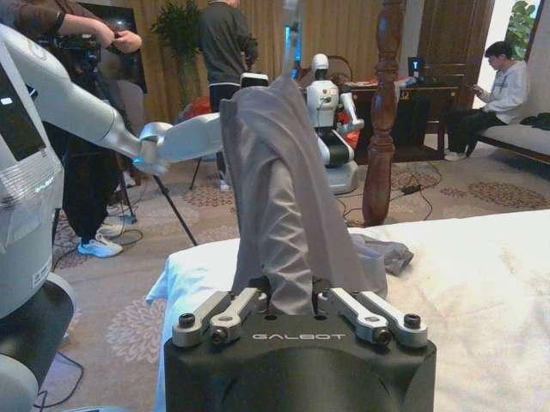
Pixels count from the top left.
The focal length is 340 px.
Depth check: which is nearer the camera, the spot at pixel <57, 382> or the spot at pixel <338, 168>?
The spot at pixel <57, 382>, it seems.
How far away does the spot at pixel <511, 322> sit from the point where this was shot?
Looks like 2.2 ft.
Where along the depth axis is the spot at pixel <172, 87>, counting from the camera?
Its depth is about 15.5 ft.
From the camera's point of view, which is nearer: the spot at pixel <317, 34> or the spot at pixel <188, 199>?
I'd say the spot at pixel <188, 199>.
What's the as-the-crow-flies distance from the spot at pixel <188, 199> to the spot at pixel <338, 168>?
My estimate is 4.3 ft.
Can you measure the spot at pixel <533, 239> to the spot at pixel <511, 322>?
It comes to 1.3 ft.
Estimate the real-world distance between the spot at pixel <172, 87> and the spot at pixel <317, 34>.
Best guess: 7.3 ft.
